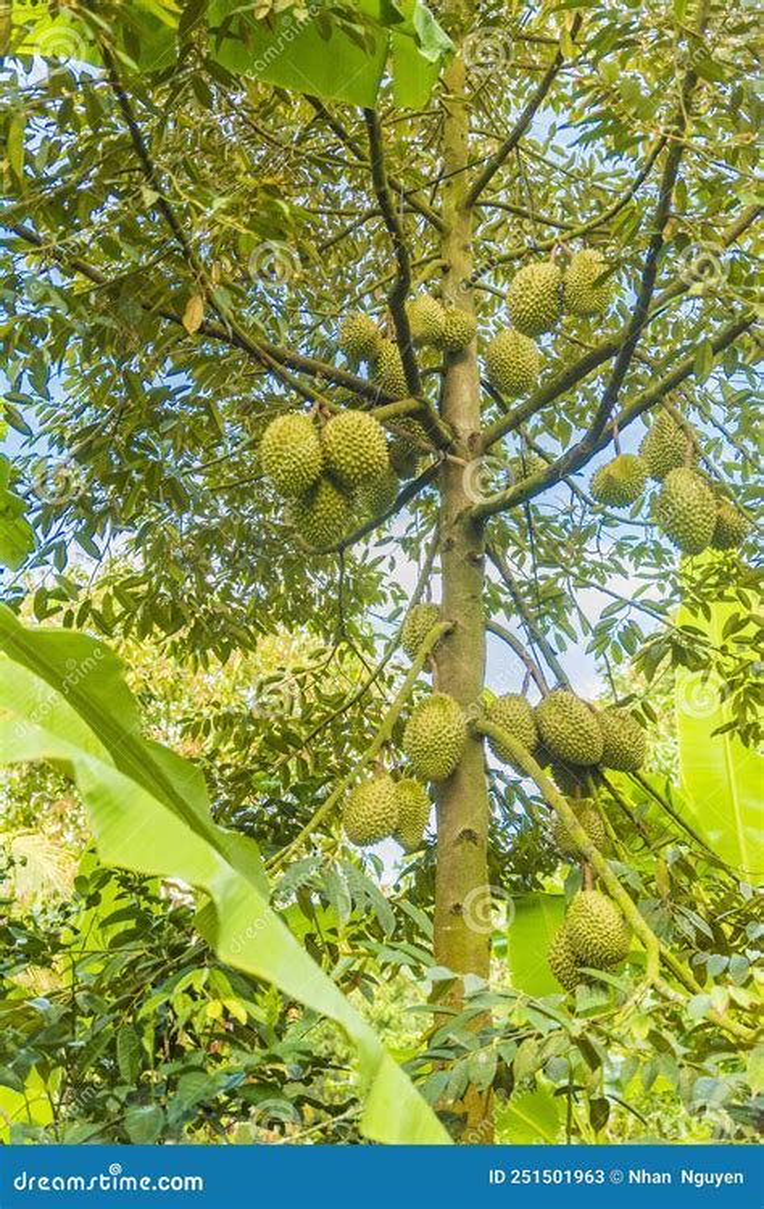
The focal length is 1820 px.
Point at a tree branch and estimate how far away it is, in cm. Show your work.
Location: (398, 255)
Edges: (373, 110), (415, 394)
Apparent span = √((415 - 373)² + (394 - 110)²) = 287 px
Real span ≈ 77.7 cm
Depth = focal length · real span / apparent span = 1820 · 77.7 / 287 = 492.7 cm
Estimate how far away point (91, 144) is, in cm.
440.9
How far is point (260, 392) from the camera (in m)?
6.294
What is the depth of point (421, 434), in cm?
556.3
